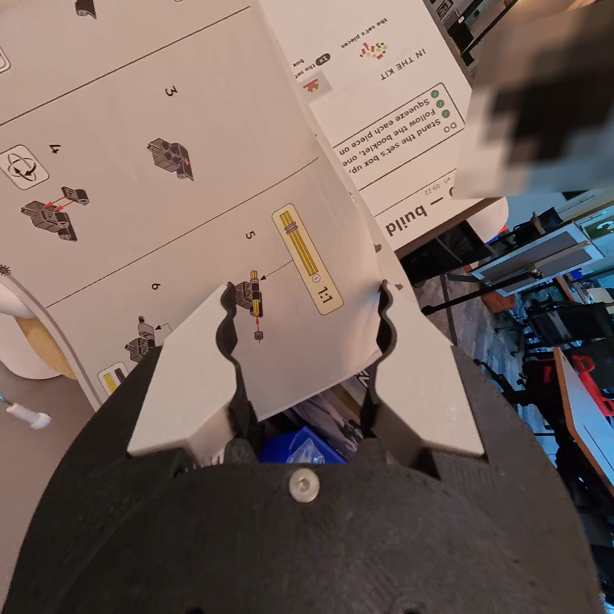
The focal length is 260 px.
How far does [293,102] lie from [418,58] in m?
0.08

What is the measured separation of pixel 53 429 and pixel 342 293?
320mm

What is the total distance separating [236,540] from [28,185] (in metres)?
0.19

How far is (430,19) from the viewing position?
0.15 m

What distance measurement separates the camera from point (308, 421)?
1.031 feet

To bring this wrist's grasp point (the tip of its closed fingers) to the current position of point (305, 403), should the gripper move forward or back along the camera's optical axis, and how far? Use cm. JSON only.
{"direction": "forward", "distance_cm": 13.7}

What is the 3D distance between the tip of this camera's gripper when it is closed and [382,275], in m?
0.04

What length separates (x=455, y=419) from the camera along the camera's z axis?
0.07 meters

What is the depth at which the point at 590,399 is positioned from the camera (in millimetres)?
1871

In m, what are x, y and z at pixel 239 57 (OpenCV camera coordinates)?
(-0.035, -0.129, 0.134)

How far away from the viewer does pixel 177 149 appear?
0.456 feet

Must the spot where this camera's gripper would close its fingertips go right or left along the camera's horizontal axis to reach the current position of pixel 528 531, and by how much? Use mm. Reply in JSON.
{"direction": "right", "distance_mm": 40}

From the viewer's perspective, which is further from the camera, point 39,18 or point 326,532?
point 39,18

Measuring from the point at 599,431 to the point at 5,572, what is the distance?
8.713ft

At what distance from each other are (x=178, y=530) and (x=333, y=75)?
0.20 meters

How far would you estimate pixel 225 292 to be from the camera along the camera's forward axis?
0.12 meters

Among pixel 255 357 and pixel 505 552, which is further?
pixel 255 357

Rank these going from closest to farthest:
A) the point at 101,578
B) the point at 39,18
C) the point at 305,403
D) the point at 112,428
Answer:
the point at 101,578 < the point at 112,428 < the point at 39,18 < the point at 305,403

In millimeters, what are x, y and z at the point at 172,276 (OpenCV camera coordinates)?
(-79, -18, 150)

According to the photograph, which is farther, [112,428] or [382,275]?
[382,275]

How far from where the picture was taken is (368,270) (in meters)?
0.15

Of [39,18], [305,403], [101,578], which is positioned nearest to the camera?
[101,578]

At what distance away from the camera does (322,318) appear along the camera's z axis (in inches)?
6.07

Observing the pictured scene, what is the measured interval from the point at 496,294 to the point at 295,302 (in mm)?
4102

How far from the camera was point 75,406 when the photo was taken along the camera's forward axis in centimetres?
27.2

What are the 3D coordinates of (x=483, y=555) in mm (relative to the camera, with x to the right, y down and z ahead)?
(28, 40, 41)

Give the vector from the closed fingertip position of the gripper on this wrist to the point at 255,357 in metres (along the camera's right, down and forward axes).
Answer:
(-0.031, 0.045, 0.003)
